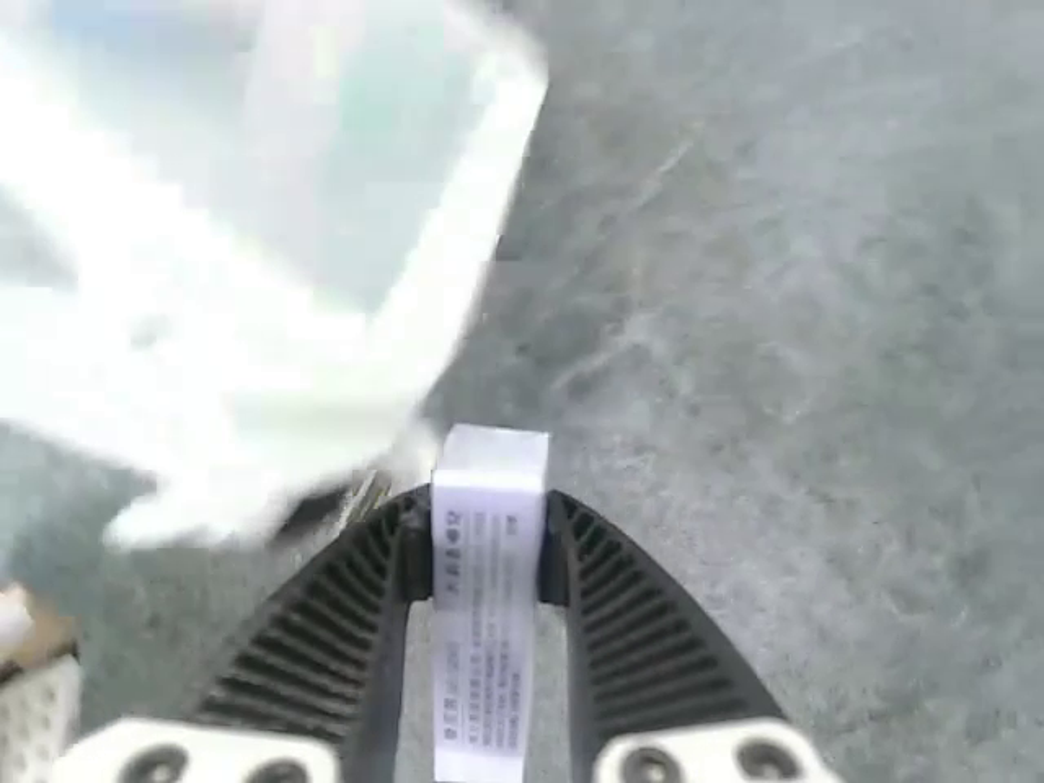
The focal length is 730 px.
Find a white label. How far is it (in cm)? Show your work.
Pixel: (486, 570)
Edge pixels: (434, 602), (535, 606)
Size in pixels = √((535 − 434)² + (606 − 602)²) = 101 px
Real size ≈ 1.7 cm
Distance from the camera = focal length × real size / size in pixels = 730 × 1.7 / 101 = 12.3 cm
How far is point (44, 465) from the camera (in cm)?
27.9
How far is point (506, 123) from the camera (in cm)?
27.4
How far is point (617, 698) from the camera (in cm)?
8.8
